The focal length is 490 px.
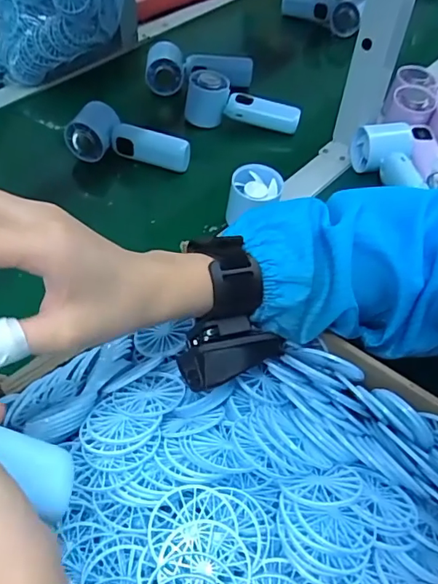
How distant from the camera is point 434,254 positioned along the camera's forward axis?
34.9 cm

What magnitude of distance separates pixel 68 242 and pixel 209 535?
0.586 feet

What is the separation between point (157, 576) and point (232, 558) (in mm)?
42

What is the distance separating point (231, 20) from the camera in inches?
42.67

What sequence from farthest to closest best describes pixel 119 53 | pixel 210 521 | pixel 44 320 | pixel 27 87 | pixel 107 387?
pixel 119 53 → pixel 27 87 → pixel 107 387 → pixel 210 521 → pixel 44 320

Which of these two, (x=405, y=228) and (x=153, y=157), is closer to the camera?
(x=405, y=228)

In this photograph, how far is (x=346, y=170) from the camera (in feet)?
2.098

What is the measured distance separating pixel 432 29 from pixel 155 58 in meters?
0.746

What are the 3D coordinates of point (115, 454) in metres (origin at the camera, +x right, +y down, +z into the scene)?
(-0.066, 0.104, 0.300)

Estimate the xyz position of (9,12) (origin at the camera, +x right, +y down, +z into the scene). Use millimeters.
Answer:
(-303, -395, 726)

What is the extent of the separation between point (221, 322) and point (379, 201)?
0.155 metres

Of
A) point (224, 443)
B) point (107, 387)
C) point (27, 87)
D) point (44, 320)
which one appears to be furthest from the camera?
point (27, 87)

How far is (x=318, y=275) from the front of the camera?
35.1cm

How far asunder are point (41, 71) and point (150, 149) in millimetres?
270

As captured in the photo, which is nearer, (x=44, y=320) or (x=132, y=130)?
(x=44, y=320)

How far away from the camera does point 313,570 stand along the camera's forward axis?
26.0 cm

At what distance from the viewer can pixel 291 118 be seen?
2.291 feet

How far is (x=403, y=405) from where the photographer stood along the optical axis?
13.40 inches

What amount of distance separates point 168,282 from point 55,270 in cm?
7.5

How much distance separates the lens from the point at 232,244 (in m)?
0.319

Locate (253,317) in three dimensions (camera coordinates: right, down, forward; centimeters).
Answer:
(2.2, 2.0, 33.7)

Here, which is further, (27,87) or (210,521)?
(27,87)

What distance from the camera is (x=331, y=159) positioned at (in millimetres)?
653
